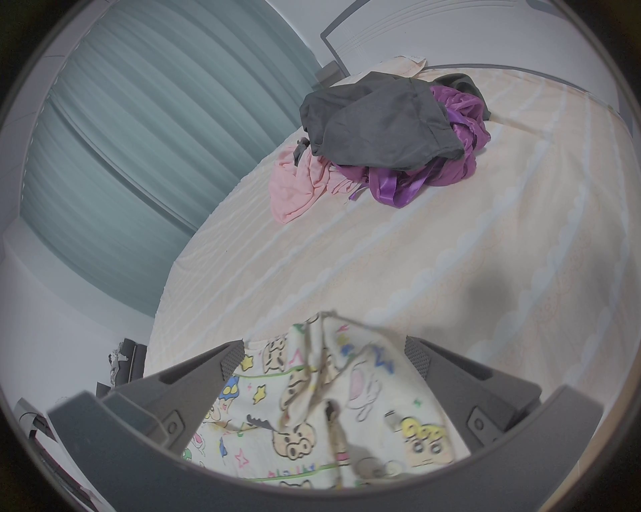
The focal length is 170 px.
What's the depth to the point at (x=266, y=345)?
194 millimeters
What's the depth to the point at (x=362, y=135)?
171 millimeters
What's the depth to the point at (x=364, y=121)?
165 millimeters
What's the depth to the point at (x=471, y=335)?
95 millimeters
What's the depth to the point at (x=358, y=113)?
166 millimeters
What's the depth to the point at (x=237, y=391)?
158 millimeters
